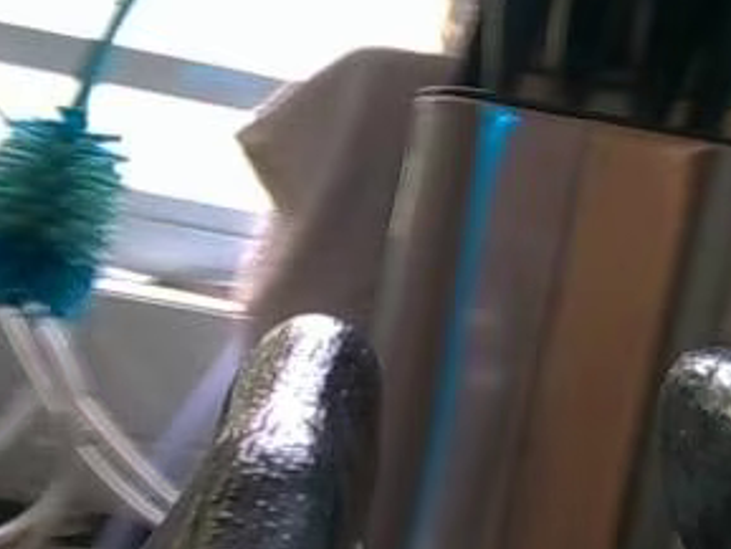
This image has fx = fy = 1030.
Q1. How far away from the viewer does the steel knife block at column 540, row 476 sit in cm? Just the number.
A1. 32.5

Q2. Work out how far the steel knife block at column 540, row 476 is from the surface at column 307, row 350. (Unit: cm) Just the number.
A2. 25.2

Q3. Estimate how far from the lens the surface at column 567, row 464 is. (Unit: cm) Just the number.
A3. 32.5

